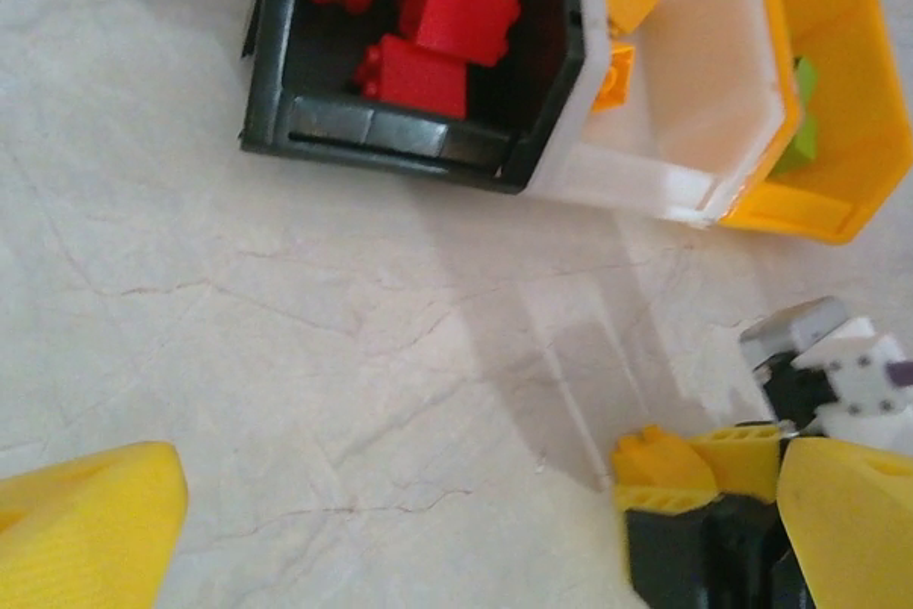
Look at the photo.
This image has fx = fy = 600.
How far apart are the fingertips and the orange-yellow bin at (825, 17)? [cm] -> Distance from the claw tips to the orange-yellow bin is estimated at 42.0cm.
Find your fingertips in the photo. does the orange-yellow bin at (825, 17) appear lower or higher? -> In the photo, the orange-yellow bin at (825, 17) appears higher than the fingertips.
